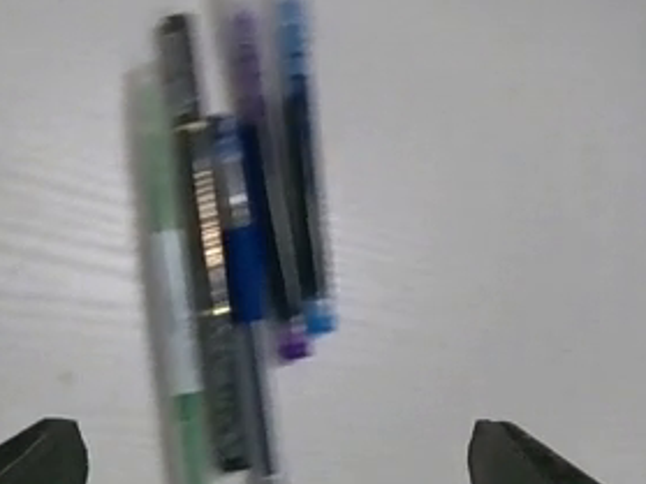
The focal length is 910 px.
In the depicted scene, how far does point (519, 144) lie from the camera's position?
35.8cm

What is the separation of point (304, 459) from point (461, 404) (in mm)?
67

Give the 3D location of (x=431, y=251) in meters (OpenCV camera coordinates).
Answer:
(0.039, 0.004, 0.325)

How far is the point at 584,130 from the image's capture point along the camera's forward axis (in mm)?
378

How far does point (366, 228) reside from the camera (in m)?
0.313

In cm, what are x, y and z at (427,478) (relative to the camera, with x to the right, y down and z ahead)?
(3.6, 8.1, 30.4)

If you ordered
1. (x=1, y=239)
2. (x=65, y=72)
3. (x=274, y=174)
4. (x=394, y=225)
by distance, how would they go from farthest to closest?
(x=394, y=225)
(x=274, y=174)
(x=65, y=72)
(x=1, y=239)

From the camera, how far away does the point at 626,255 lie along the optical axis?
376mm

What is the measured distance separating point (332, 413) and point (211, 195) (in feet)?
0.260

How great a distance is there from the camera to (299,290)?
0.289m

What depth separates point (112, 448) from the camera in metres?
0.252

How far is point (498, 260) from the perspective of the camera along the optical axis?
13.41 inches

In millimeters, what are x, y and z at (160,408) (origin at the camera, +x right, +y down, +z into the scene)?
(-48, 49, 262)

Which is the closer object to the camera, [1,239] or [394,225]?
[1,239]

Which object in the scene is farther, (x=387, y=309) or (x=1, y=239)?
(x=387, y=309)

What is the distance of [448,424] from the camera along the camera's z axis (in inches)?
12.32

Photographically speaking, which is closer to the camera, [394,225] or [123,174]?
[123,174]

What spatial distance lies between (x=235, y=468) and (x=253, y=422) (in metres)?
0.015

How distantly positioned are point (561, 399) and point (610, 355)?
1.29 inches

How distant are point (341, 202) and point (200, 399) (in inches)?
3.38

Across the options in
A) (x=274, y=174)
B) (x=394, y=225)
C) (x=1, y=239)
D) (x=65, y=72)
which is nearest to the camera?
(x=1, y=239)

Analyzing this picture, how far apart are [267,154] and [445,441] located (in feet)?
0.379

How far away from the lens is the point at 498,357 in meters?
0.331
